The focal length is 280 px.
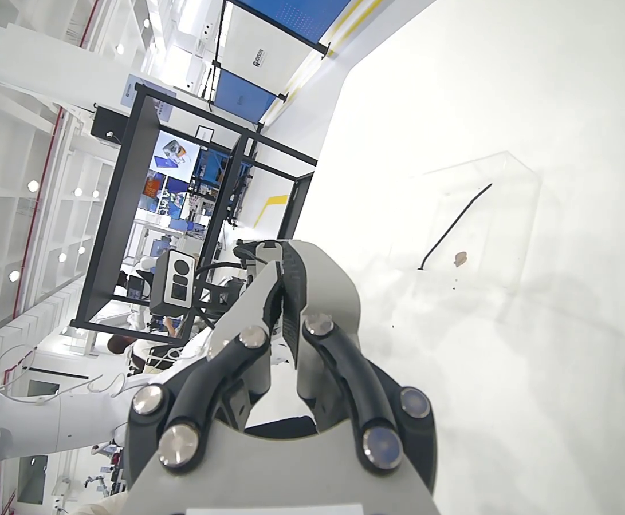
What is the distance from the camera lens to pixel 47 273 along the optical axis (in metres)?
4.278

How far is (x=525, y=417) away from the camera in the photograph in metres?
0.177

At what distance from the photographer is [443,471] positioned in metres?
0.211

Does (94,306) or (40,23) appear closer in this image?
(94,306)

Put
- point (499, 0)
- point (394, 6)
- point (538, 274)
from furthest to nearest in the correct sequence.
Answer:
point (394, 6) > point (499, 0) > point (538, 274)

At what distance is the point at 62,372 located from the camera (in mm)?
3844

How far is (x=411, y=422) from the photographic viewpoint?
0.218ft

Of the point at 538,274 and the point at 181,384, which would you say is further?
the point at 538,274

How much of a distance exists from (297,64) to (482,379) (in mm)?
3538

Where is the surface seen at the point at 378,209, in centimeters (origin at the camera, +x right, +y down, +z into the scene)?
(8.6, -5.7, 37.2)

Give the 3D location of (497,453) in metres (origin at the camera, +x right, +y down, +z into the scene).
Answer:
(0.123, 0.132, 0.185)

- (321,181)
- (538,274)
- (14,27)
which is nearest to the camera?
(538,274)

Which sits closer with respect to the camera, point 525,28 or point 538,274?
point 538,274

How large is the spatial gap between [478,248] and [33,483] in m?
6.531

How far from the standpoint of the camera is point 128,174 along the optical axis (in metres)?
0.844

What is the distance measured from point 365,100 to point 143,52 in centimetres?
568.8

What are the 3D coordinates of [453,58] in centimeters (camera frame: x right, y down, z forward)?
(16.8, -23.3, 31.7)

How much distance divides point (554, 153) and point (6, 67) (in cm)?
456.9

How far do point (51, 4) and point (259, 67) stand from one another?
275.3cm

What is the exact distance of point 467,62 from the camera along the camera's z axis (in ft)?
0.973

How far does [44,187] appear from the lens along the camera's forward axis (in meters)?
3.677

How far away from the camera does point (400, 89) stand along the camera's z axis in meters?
0.399

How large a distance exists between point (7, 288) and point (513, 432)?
581.3 cm
